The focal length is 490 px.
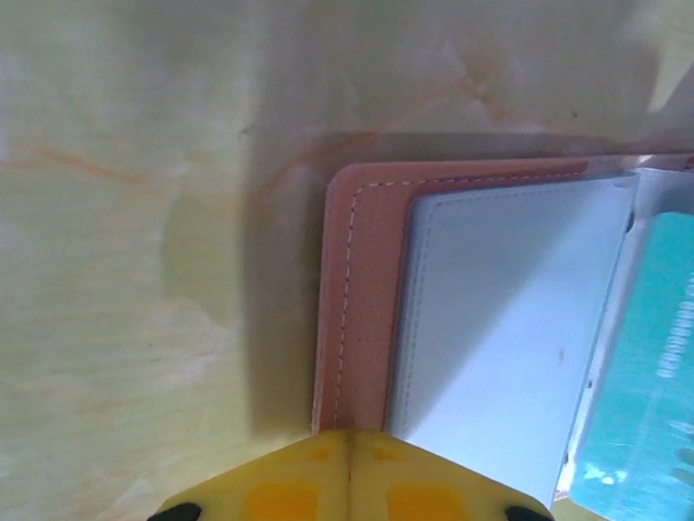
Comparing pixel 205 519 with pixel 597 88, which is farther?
pixel 597 88

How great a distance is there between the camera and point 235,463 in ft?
0.28

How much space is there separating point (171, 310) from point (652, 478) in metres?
0.12

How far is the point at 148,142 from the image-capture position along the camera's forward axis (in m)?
0.06

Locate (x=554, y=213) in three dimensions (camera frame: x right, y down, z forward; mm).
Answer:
(41, -9, 98)

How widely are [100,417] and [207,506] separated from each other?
0.84 inches

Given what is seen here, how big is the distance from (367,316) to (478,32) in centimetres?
5.2

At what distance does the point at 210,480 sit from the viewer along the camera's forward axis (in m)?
0.07

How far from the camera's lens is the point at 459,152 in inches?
3.51

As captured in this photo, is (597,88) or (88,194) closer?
(88,194)

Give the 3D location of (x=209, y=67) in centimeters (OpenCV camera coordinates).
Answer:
(-1.8, -2.5, 6.3)

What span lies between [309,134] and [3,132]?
38 mm

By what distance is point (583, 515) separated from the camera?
0.17 meters

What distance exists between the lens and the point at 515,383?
10.8 cm

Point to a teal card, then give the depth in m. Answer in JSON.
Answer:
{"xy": [668, 398], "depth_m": 0.111}

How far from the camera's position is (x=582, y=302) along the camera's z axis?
11.2 centimetres

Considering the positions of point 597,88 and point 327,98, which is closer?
point 327,98

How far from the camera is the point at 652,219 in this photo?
0.370 ft
